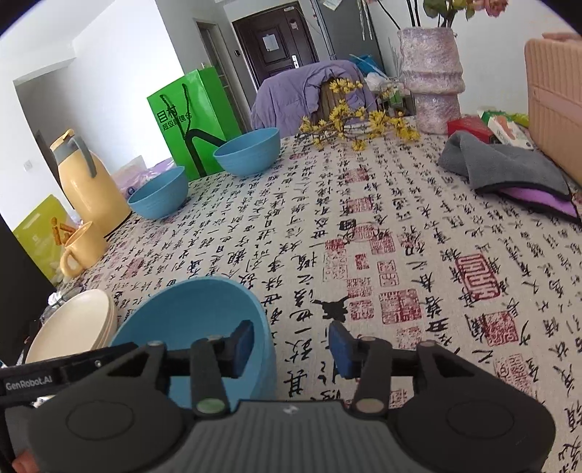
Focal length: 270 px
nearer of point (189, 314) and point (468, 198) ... Point (189, 314)
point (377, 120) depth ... 42 cm
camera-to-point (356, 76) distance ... 94 cm
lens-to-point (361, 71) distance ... 202 cm
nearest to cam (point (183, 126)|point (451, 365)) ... Point (451, 365)
